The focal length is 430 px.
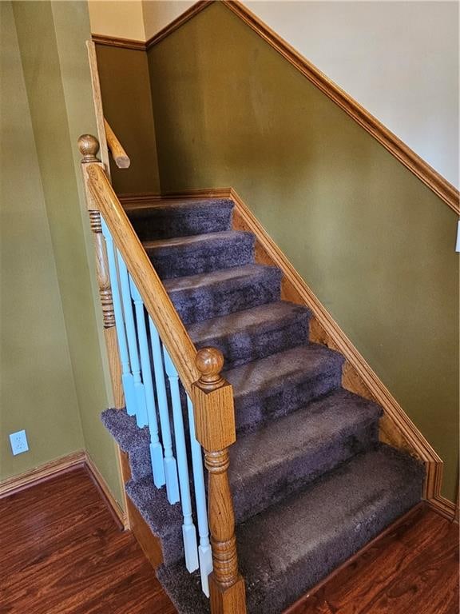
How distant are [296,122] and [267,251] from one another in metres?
0.67

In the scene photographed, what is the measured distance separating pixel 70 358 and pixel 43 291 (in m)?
0.38

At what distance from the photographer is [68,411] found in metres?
2.27

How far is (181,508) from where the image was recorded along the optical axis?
142cm

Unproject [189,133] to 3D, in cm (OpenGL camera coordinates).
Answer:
(-27, 116, -284)

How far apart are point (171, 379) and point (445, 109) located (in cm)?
131

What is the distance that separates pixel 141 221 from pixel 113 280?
933mm

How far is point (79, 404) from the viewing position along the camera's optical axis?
2.28 meters

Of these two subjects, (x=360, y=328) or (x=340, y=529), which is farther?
(x=360, y=328)

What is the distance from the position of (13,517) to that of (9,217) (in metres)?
1.38

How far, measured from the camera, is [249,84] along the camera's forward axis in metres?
2.30

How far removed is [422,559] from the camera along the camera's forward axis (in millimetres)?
1562

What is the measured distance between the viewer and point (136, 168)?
3201 mm

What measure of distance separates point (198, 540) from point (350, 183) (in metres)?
1.54

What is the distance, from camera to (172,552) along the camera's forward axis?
1424 millimetres

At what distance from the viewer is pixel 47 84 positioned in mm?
1569

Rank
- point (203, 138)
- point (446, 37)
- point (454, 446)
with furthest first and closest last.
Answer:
1. point (203, 138)
2. point (454, 446)
3. point (446, 37)

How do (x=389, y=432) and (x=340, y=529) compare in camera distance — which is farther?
(x=389, y=432)

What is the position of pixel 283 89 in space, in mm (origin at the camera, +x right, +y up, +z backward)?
(263, 1074, -2115)

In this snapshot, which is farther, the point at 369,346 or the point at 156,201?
the point at 156,201

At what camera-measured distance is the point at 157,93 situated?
3.09 metres

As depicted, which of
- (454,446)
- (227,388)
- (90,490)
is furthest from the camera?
(90,490)

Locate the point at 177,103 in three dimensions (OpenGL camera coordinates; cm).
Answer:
(-36, 138, -290)
